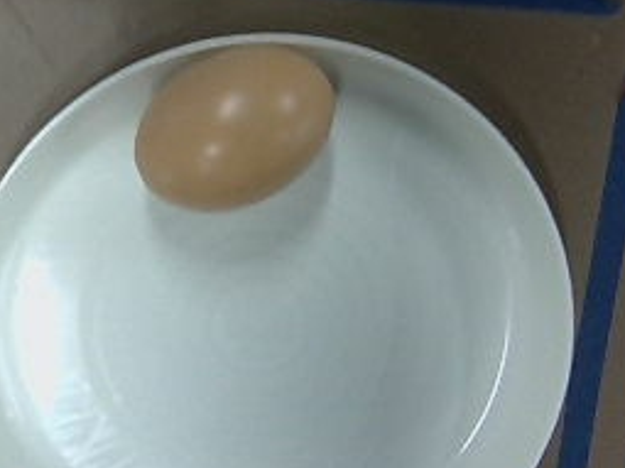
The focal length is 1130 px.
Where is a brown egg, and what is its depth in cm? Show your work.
Location: (236, 126)
Opposite edges: (164, 197), (304, 57)
Apparent size = sqrt((304 - 164)**2 + (197 - 57)**2) = 198 px
Actual size ~ 5.5 cm
Depth = focal length * actual size / apparent size = 1130 * 5.5 / 198 = 31.4 cm
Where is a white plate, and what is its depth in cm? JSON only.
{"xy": [258, 415], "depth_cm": 35.4}
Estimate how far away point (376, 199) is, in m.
0.342
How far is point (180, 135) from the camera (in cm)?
30.6
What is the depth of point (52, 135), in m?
0.325
